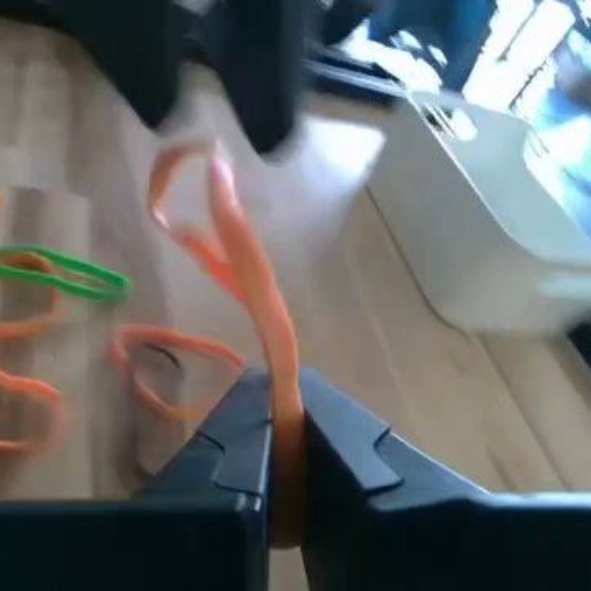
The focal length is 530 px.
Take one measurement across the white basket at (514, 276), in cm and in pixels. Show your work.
Real span ≈ 20.0 cm
Edge pixels: (391, 122), (577, 319)
Span in pixels = sqrt((577 - 391)^2 + (319 - 122)^2) = 271 px
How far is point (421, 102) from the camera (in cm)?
43.5
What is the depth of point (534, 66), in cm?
291.1
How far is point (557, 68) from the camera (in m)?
3.74
